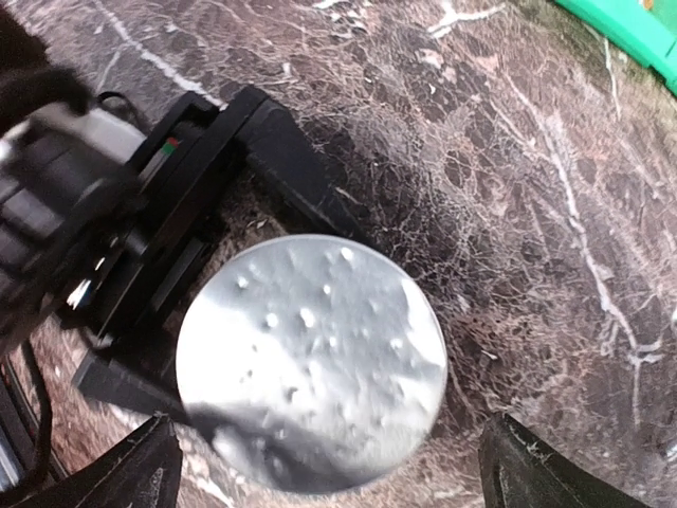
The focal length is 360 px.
(1) Does the round grey lid lie closer than 0.047 m to the tips of the claw? Answer yes or no.
Solution: yes
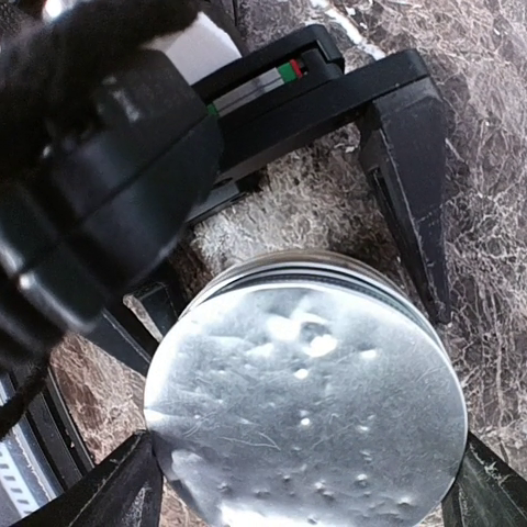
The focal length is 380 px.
(2) Does the grey lid lie closer than 0.04 m to the tips of the claw? Answer yes or no.
Solution: yes
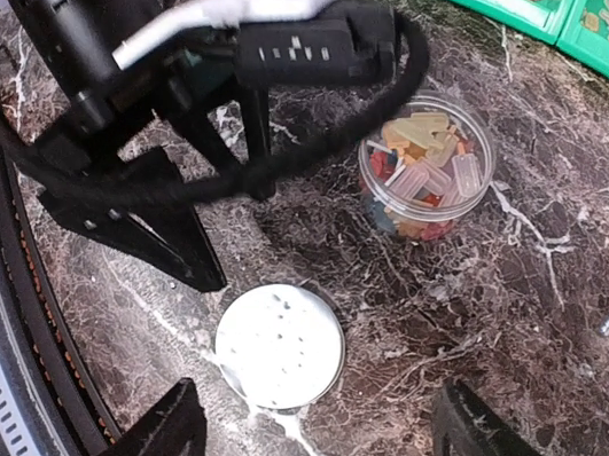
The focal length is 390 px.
(3) Does the round metal lid lie closer than 0.2 m to the tips of the claw? Answer yes or no.
Solution: yes
